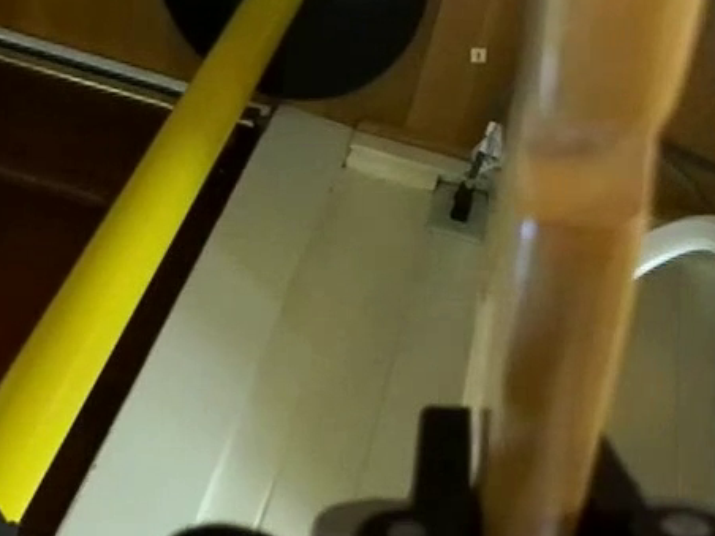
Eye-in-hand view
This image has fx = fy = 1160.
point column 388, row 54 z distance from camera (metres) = 1.50
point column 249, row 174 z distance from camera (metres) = 1.50
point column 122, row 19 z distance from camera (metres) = 1.58
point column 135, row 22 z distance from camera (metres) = 1.58
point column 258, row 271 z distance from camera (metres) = 1.35
